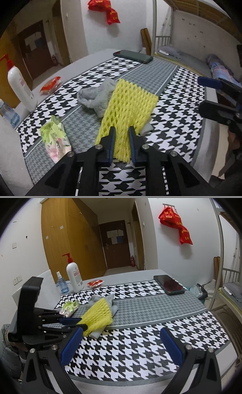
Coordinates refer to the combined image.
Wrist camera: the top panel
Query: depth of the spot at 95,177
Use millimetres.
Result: It's 46 millimetres away.
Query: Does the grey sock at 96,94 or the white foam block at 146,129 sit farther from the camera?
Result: The grey sock lies farther out.
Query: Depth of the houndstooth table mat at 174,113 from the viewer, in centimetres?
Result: I'd estimate 16.1 centimetres.
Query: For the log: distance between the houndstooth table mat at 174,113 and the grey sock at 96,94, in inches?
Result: Just about 5.9 inches.
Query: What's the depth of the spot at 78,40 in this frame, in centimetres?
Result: It's 103.5 centimetres away.
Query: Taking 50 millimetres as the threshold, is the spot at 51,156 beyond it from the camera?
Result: yes
